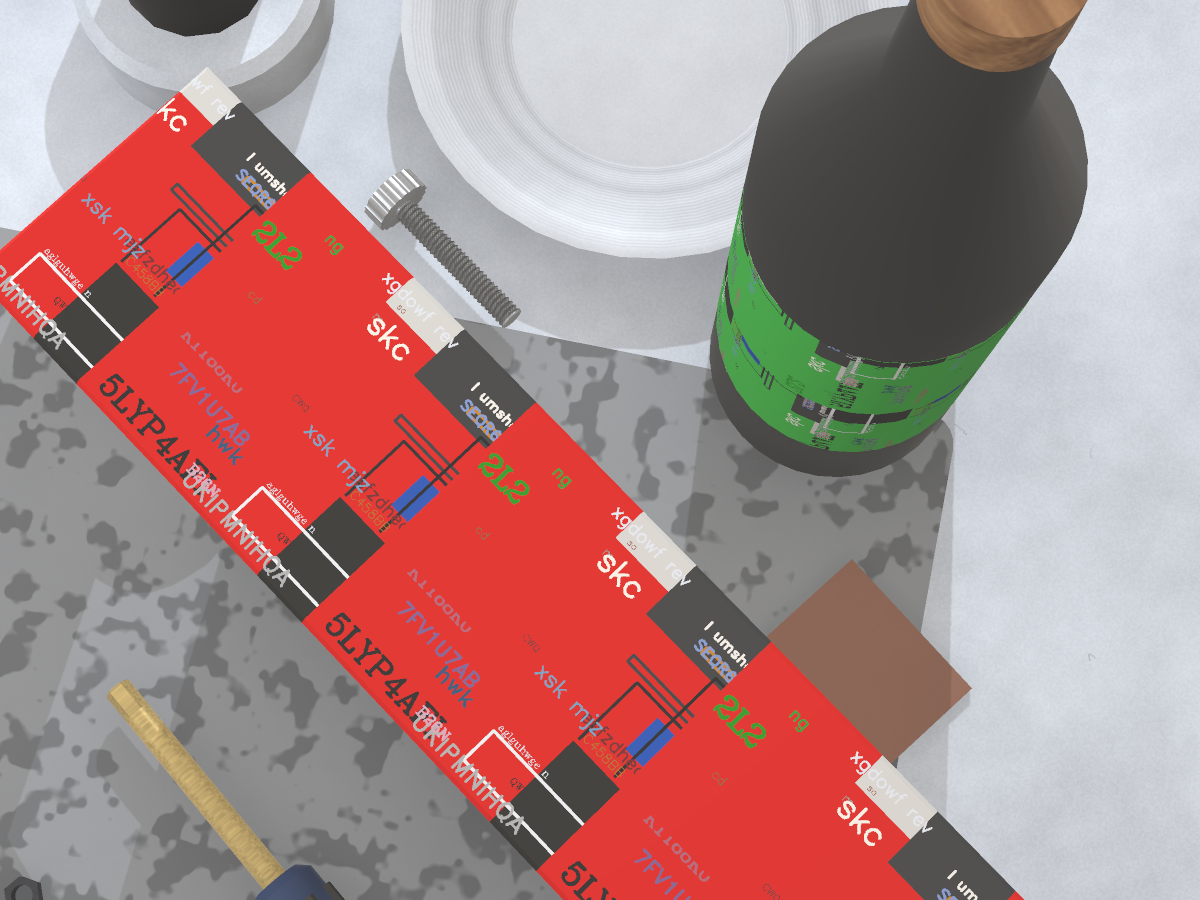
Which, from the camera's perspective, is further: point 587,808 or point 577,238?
point 577,238

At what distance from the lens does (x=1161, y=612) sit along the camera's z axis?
0.683 metres

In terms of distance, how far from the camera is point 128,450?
69.1cm

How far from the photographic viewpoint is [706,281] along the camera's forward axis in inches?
27.66

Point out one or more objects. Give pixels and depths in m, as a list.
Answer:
- bolt [406, 211]: 0.693 m

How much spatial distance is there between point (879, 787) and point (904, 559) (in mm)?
306

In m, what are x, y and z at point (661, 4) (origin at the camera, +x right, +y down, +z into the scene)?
(0.019, -0.140, 0.716)

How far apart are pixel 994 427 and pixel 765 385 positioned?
10.8 centimetres

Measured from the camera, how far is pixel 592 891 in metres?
0.381

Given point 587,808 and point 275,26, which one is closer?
point 587,808

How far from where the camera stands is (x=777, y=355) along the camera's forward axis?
583mm

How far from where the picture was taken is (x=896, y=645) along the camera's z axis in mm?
678

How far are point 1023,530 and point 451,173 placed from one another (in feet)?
0.681

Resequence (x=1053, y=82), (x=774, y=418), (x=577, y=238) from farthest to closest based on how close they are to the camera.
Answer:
(x=577, y=238) → (x=774, y=418) → (x=1053, y=82)

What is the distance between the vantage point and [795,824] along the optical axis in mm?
383

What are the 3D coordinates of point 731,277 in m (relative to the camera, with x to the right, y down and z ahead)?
(0.034, -0.045, 0.595)

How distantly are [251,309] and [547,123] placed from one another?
0.321 metres

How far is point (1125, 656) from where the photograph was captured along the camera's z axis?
68.1 cm
